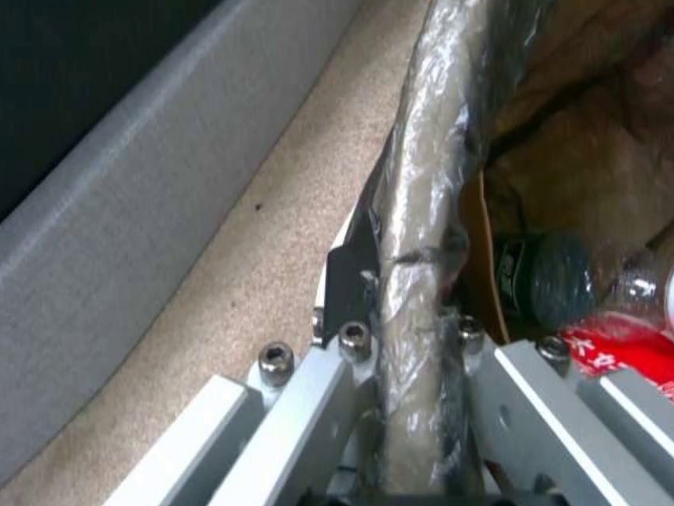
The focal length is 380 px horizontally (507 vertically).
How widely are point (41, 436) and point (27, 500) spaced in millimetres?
50

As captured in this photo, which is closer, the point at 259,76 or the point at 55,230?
the point at 55,230

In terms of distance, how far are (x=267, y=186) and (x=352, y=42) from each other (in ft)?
0.853

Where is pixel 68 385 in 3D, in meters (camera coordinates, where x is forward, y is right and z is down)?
(0.419, -0.296, 0.110)

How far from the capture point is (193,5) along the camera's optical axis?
402 mm

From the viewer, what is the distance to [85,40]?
13.19 inches

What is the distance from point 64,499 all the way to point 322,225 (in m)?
0.363

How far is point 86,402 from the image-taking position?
0.446m

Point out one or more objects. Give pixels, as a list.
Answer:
- small clear bottle (611, 285)

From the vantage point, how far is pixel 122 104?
1.238 ft

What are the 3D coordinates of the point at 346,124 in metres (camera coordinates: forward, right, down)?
(0.563, 0.014, -0.142)

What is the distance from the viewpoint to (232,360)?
1.422 feet

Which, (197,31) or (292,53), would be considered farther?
(292,53)

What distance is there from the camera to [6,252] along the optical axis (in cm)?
33.0

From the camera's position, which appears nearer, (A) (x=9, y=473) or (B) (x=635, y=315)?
(B) (x=635, y=315)

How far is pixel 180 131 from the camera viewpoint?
416 mm

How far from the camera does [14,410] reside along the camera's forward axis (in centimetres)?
38.6

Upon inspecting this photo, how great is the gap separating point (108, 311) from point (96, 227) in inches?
3.16
